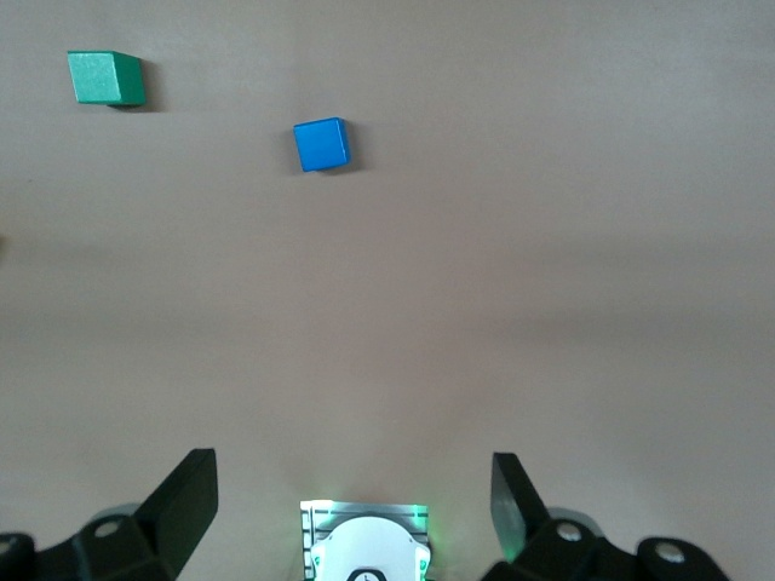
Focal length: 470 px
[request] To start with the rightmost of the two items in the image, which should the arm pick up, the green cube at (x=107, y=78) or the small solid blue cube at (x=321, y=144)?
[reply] the small solid blue cube
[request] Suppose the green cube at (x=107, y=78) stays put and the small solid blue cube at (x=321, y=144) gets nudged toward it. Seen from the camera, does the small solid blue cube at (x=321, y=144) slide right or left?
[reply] left
